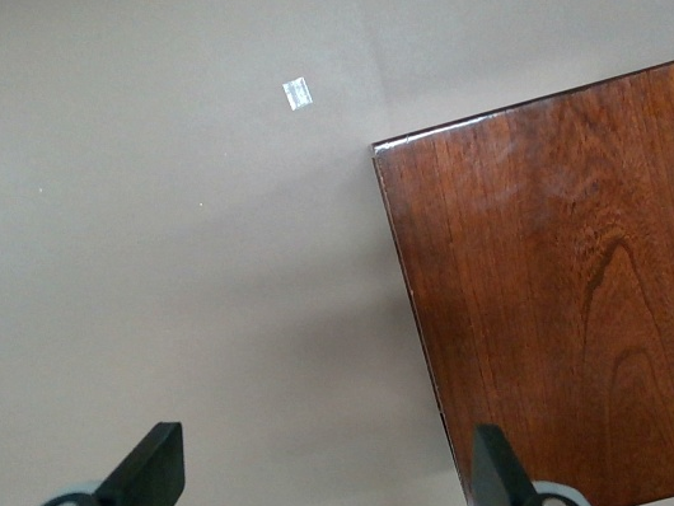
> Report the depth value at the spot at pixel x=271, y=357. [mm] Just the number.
591
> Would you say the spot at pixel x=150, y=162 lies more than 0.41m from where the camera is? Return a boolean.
true
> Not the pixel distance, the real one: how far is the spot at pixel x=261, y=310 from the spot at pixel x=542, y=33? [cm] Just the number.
43.3
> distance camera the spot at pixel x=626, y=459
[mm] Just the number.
380
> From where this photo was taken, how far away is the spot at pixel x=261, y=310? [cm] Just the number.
57.9
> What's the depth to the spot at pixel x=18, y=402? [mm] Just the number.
613
